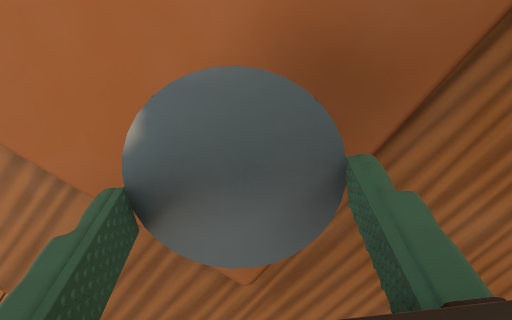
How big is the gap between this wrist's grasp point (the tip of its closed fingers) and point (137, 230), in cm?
4.1

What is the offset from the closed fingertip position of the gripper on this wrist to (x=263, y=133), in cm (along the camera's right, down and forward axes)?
(0.9, -2.2, -1.2)

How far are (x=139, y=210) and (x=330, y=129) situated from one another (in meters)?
0.075

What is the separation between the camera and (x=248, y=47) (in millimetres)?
191

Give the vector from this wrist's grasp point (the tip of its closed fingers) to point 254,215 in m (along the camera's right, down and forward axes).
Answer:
(0.006, 0.008, 0.002)

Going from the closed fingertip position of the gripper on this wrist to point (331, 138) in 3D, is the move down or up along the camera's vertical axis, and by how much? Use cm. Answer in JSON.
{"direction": "up", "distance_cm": 2.0}

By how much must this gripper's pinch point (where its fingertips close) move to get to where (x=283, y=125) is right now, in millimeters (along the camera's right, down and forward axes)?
(16, -25, -13)

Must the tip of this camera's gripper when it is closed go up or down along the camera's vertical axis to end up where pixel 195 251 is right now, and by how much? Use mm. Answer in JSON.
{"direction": "down", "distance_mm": 23}

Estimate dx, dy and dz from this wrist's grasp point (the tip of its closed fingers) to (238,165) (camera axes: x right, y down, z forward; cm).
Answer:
(0.0, -1.1, -0.7)

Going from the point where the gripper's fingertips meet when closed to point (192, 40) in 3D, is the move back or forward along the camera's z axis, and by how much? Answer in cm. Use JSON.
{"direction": "forward", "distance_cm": 3.7}

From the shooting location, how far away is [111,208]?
136 mm

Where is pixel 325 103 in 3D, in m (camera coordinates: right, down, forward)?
(0.034, -0.028, 0.202)

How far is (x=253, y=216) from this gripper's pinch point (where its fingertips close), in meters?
0.010

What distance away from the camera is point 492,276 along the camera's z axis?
0.854ft

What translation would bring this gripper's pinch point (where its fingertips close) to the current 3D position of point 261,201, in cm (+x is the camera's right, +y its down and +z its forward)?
(0.8, 0.2, -0.1)

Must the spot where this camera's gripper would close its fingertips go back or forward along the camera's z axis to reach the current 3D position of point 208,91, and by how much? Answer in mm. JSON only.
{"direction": "back", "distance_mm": 18}

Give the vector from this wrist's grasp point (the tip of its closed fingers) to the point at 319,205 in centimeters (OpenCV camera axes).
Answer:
(3.0, 0.4, 0.0)

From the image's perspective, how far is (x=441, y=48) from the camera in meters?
0.191

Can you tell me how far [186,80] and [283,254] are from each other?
76 millimetres

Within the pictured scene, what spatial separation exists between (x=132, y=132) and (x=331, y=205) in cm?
7.5
